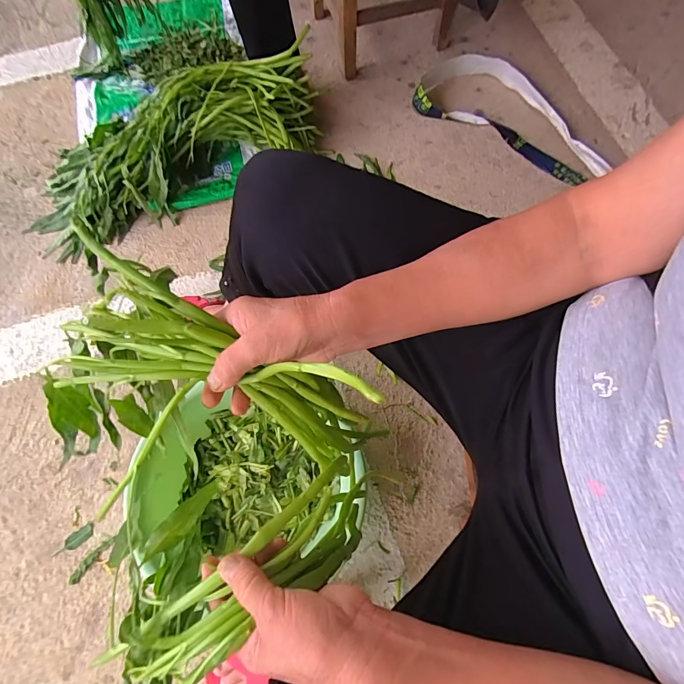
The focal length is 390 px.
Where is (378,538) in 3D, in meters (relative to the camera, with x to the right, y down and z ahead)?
(0.061, 0.331, 0.653)

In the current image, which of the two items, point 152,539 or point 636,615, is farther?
point 152,539

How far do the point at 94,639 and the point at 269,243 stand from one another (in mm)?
679

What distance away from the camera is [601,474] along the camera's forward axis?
23.6cm

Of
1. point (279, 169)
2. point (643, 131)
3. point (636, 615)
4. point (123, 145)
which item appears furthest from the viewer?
point (643, 131)

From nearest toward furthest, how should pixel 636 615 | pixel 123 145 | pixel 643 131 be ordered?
pixel 636 615 < pixel 123 145 < pixel 643 131

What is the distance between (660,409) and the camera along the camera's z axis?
0.223 metres

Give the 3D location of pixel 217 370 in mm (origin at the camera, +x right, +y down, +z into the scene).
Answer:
(-96, 22, 299)

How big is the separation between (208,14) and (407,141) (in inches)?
23.15

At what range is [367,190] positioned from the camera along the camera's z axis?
0.357 metres

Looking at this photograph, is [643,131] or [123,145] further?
[643,131]

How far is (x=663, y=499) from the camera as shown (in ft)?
0.709

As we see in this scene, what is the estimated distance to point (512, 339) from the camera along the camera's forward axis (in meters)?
0.334

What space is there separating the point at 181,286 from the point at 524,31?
44.10 inches

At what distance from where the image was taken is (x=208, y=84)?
0.759 m

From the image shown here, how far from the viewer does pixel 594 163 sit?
89.8 cm

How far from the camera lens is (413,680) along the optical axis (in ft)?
0.737

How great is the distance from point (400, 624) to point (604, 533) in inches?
5.51

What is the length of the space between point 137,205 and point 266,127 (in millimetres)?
312

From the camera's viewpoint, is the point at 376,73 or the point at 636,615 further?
the point at 376,73

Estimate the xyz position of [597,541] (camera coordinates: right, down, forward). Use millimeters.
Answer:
(154, 121, 237)

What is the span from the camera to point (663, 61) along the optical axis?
101.4cm

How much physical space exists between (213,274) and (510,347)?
63.8cm
